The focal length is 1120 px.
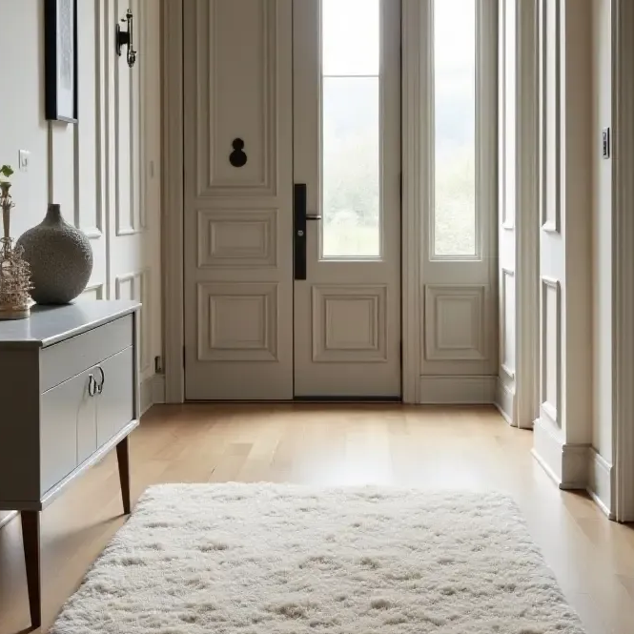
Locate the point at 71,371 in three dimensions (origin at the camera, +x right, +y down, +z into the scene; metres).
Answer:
(-0.63, 0.14, 2.87)

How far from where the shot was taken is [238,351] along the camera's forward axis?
589 centimetres

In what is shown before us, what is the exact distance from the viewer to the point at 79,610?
2.63 metres

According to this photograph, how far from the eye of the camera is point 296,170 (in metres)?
5.76

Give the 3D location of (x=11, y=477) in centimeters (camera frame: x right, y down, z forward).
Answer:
(-70, 37, 257)

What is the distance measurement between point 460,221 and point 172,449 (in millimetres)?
2049

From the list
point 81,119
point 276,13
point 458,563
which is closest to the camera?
point 458,563

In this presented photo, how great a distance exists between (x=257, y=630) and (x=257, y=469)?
5.72 ft

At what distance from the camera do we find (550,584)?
2.83 meters

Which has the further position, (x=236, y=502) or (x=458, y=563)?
(x=236, y=502)

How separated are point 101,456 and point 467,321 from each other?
299 cm

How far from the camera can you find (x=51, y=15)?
3.85 metres

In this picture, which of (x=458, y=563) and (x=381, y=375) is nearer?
(x=458, y=563)

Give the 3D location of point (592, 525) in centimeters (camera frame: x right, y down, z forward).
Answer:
(85, 64, 349)

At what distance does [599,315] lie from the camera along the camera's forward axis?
150 inches

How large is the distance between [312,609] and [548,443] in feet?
6.09

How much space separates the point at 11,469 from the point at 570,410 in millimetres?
2136

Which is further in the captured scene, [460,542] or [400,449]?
[400,449]

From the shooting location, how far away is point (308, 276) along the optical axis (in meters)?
5.83

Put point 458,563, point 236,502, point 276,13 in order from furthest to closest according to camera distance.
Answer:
point 276,13 → point 236,502 → point 458,563

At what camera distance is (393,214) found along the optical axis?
5.80 metres

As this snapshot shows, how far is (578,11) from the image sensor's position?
388 cm

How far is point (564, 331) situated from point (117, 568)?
186 cm
